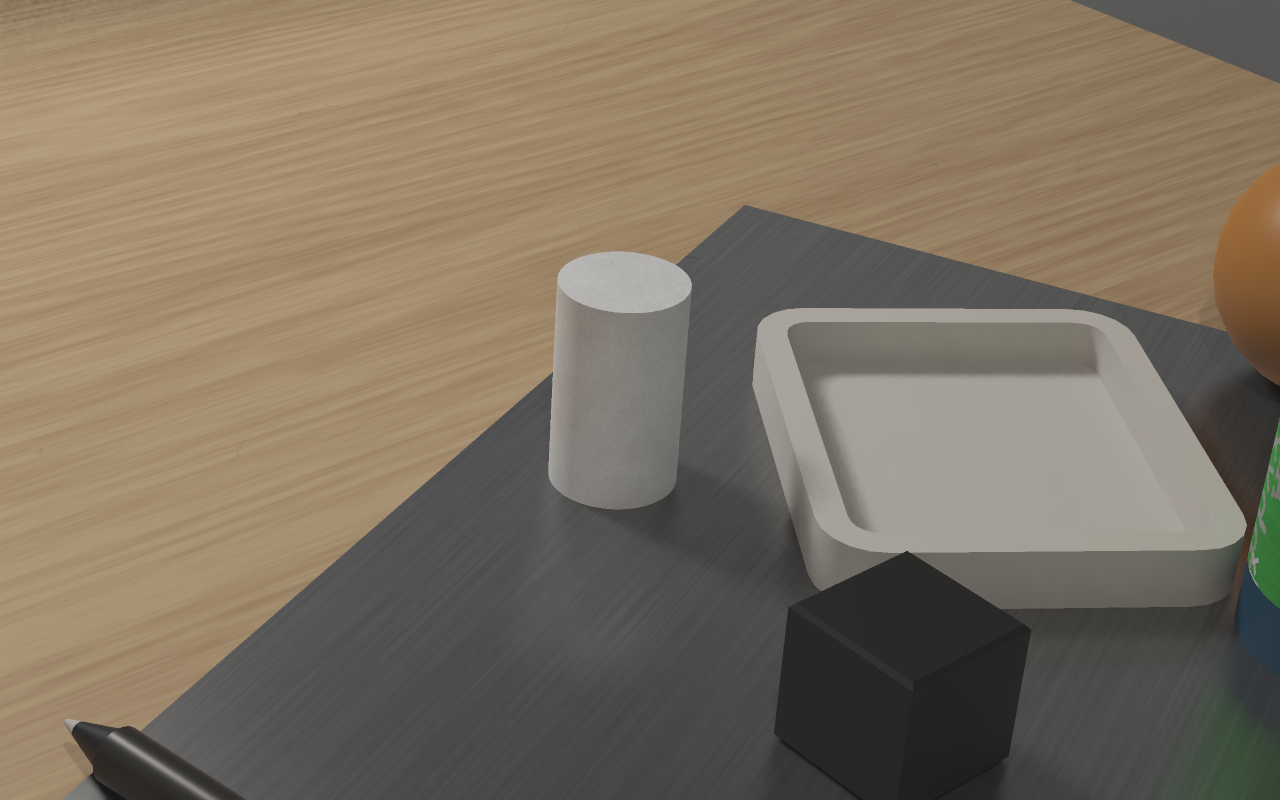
distance from camera to the tray located at (x=993, y=456)? -> The depth is 53.7 cm.
Okay, pixel (x=120, y=402) versus the cube located at (x=900, y=681): which one's closer to the camera? -> Pretty sure it's the cube located at (x=900, y=681).
which one is more distant the cylinder located at (x=618, y=378) or pixel (x=695, y=341) -> Looks like pixel (x=695, y=341).
Work out how far pixel (x=674, y=685) is from the camera's viewpoint. -> Pixel (x=674, y=685) sits about 45.7 cm away.
How far into the scene is pixel (x=1216, y=665), counting from the camera? -> Roughly 47.5 cm from the viewpoint.
Could you estimate how far pixel (x=1174, y=511) is from the camera? -> It's 52.0 cm away.
What's the as-the-crow-flies distance from the cylinder located at (x=618, y=378) to the tray located at (x=993, y=456)? -> 9.9 cm or so.
I'd like the distance from the camera to pixel (x=870, y=481). -> 52.4 cm from the camera.
